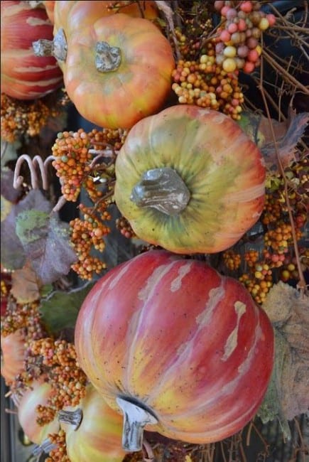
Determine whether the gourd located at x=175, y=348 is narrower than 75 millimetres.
no
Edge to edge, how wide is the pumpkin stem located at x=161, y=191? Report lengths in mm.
I'd say 31 millimetres.
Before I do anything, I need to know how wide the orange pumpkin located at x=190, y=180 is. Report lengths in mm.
Around 111 millimetres, I'd say.
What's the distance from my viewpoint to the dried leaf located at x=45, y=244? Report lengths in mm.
I'd estimate 637 millimetres.
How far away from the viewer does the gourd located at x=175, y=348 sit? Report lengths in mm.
I'd say 509 millimetres.
